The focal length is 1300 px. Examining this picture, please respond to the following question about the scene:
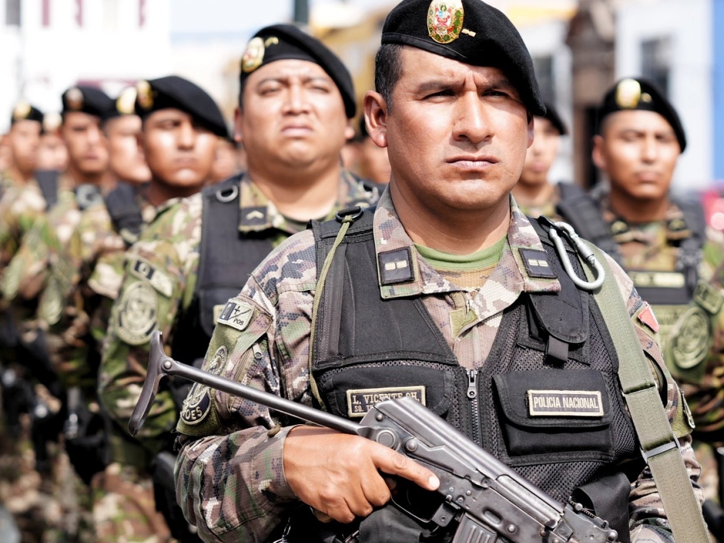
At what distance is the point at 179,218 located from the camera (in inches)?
166

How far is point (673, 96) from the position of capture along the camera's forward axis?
30.2 m

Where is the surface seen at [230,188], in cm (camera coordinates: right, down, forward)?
(-43, -27, 426)

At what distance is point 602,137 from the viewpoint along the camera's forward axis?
5.94m

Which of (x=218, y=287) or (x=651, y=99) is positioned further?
(x=651, y=99)

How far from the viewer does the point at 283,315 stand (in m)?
2.49

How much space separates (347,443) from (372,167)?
16.9 ft

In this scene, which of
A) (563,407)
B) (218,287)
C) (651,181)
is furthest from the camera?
(651,181)

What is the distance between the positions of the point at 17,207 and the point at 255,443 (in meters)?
6.27

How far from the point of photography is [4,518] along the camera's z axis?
30.4ft

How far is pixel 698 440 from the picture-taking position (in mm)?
4596

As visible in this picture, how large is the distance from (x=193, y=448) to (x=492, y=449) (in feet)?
1.94

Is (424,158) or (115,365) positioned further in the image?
(115,365)

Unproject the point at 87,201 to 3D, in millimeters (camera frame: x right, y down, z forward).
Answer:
(-1429, -364, 6809)

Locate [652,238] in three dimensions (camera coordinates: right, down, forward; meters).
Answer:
(1.31, -0.15, 5.84)

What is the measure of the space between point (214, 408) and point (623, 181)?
3.60m

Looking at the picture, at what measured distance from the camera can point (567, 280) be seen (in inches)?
101

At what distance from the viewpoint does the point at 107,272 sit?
498cm

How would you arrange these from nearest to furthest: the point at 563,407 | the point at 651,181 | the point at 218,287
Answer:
the point at 563,407
the point at 218,287
the point at 651,181

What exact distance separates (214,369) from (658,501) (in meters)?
0.90

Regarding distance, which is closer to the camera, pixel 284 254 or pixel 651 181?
pixel 284 254

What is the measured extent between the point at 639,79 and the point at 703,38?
24.7 meters

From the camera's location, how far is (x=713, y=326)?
4172 mm
